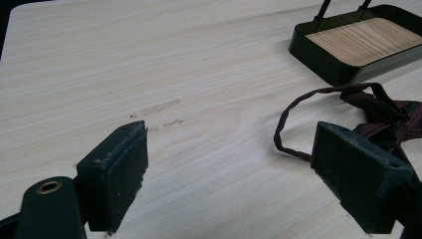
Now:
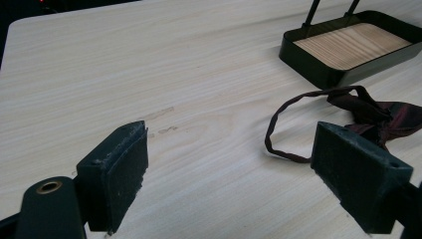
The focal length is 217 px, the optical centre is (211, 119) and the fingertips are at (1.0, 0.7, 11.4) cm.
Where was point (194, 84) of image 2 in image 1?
[201, 76]
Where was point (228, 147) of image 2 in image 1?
[235, 143]
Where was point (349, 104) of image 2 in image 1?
[363, 101]
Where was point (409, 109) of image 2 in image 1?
out of view
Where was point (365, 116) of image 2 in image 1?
[380, 115]
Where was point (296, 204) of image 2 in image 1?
[305, 204]
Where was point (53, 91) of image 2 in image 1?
[55, 79]
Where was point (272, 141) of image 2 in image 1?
[282, 138]
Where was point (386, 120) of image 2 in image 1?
[402, 120]
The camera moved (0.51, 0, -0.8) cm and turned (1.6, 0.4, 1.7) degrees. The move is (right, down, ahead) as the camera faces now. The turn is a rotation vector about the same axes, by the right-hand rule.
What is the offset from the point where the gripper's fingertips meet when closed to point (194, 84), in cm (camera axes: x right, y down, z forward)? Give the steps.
In image 1: (201, 76)
Lens distortion: small
Without the rotation = (201, 76) rotated by (-1.6, -0.4, -1.7) degrees = (198, 83)
Disparity in x = 198 - 194 = 4 px, too small to triangulate
Estimated depth ~ 25.8 cm
Right of the camera = (x - centre x) * depth / focal length = (194 - 211) * 25.8 / 217 = -2.0 cm
Down from the camera = (y - centre y) * depth / focal length = (84 - 119) * 25.8 / 217 = -4.2 cm
Offset = (right, down, depth) - fingertips = (-2.0, -4.2, 25.8) - (1.0, 0.7, 11.4) = (-3.0, -4.9, 14.4) cm
Between the fingers? no
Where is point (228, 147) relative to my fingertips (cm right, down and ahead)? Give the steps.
In image 1: (235, 143)
Lens distortion: small
Without the rotation = (235, 143) rotated by (-1.6, -0.4, -1.7) degrees = (234, 148)
Disparity in x = 234 - 228 = 6 px, too small to triangulate
Estimated depth ~ 19.9 cm
Right of the camera = (x - centre x) * depth / focal length = (228 - 211) * 19.9 / 217 = 1.6 cm
Down from the camera = (y - centre y) * depth / focal length = (147 - 119) * 19.9 / 217 = 2.6 cm
Offset = (right, down, depth) - fingertips = (1.6, 2.6, 19.9) - (1.0, 0.7, 11.4) = (0.6, 1.9, 8.5) cm
Between the fingers? no
